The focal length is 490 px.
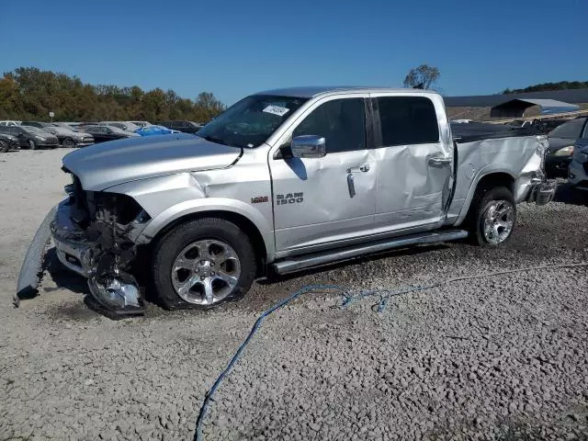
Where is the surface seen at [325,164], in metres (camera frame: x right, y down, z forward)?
(0.29, -0.51, 4.46)

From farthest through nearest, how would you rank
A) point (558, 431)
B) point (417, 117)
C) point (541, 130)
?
point (541, 130), point (417, 117), point (558, 431)

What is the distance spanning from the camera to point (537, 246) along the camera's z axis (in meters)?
6.23

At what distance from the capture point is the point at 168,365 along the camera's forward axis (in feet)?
11.0

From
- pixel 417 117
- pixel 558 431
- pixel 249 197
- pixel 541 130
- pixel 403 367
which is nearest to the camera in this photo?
pixel 558 431

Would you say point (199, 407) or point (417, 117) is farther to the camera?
point (417, 117)

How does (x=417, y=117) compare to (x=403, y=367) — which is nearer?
(x=403, y=367)

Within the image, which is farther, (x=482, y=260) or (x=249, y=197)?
(x=482, y=260)

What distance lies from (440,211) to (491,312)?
151 centimetres

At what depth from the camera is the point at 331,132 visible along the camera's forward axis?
461 cm

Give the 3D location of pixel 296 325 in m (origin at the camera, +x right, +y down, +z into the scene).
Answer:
(0.02, 0.86, 3.96)

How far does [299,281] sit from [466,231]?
2118 millimetres

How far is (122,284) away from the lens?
402 cm

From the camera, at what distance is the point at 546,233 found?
6.91 m

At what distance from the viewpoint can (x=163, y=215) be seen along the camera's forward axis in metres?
3.82

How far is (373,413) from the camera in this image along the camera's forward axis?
2.85 meters

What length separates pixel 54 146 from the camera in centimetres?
2866

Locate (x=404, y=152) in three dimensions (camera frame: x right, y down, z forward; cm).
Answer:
(113, -69, 495)

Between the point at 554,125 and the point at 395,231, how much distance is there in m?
17.3

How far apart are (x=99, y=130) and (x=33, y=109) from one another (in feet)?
131

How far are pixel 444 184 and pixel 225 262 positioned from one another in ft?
8.57

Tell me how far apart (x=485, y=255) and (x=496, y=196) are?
75 cm

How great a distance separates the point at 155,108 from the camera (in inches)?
3024
